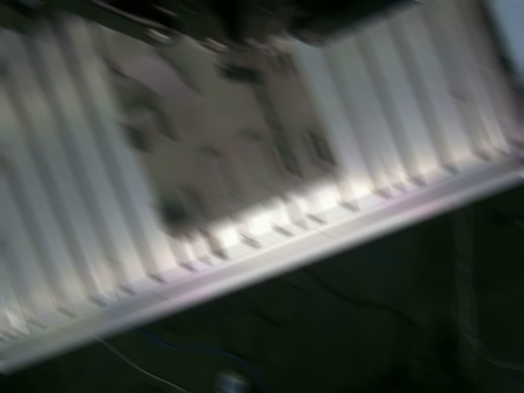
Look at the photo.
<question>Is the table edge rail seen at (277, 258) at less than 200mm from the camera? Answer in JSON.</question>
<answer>{"answer": false}</answer>
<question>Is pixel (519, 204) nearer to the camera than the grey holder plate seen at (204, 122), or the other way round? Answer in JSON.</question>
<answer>{"answer": "grey holder plate seen at (204, 122)"}</answer>
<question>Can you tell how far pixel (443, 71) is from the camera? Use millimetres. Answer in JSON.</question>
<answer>{"answer_mm": 359}</answer>
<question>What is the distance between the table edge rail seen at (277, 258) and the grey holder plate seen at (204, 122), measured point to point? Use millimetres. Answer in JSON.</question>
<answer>{"answer_mm": 176}</answer>
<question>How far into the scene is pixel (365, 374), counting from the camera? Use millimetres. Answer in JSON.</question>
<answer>{"answer_mm": 1207}</answer>
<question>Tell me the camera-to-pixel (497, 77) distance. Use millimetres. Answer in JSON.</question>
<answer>{"answer_mm": 355}</answer>
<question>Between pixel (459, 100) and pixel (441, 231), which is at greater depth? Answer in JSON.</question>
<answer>{"answer": "pixel (441, 231)"}</answer>
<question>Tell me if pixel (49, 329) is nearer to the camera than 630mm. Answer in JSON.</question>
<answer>{"answer": true}</answer>
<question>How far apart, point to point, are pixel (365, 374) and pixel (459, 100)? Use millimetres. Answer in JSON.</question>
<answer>{"answer_mm": 1167}</answer>
